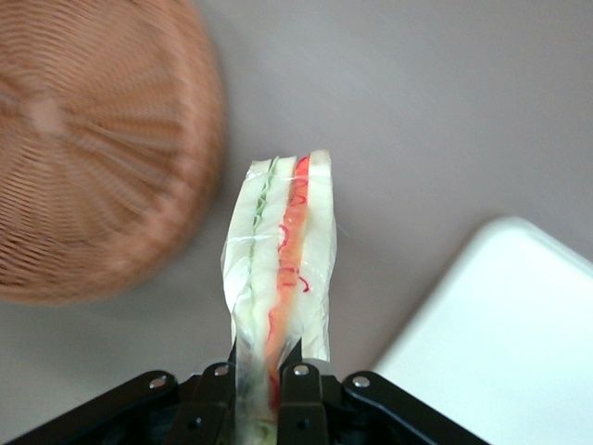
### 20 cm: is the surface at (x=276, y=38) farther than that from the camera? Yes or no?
yes

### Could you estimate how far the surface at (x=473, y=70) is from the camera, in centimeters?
Estimated at 28.5 cm.

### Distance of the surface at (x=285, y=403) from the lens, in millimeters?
I'd say 94 mm.

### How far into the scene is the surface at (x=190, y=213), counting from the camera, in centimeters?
It's roughly 26.4 cm from the lens.

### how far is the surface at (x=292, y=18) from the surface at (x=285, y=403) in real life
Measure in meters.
Around 0.277 m, point to point.

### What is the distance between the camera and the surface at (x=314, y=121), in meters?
0.296 m.

